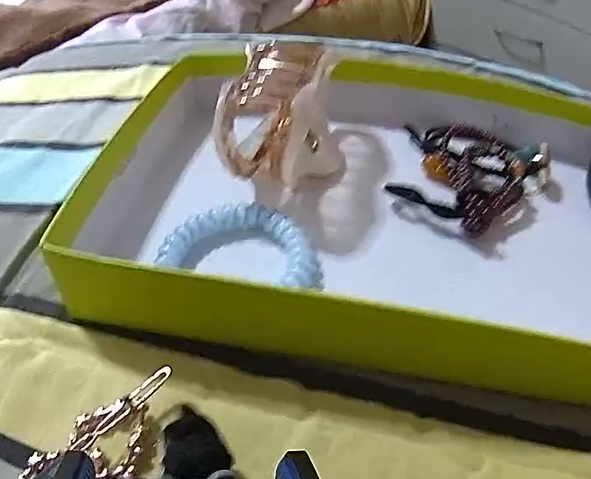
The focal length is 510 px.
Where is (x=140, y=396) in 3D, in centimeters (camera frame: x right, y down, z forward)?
(-4.4, 4.5, 13.5)

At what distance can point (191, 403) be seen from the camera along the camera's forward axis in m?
0.136

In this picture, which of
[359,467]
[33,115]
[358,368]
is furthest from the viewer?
[33,115]

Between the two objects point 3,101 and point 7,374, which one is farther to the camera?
point 3,101

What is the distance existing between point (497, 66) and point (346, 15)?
1.895ft

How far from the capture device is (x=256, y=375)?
144 mm

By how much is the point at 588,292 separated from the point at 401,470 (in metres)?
0.106

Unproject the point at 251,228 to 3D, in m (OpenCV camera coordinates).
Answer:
(-0.016, -0.004, 0.184)

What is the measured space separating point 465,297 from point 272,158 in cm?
7.9

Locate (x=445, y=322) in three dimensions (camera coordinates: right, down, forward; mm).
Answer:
(38, 19, 121)

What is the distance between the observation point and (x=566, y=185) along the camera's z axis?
22.0 cm

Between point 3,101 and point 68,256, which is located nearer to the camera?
point 68,256

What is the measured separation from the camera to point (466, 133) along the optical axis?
23.4cm

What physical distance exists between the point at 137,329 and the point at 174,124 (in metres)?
0.115

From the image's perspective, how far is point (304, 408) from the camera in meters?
0.136

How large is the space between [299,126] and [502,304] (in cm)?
9.0

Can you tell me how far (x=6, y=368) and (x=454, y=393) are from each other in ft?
0.464

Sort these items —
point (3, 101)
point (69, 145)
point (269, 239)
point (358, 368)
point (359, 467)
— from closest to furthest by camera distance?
point (359, 467), point (358, 368), point (269, 239), point (69, 145), point (3, 101)

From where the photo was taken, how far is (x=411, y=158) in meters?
0.224

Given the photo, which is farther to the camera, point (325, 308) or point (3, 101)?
point (3, 101)

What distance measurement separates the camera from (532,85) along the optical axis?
306mm

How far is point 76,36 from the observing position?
544mm

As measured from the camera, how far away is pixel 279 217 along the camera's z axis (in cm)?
17.9
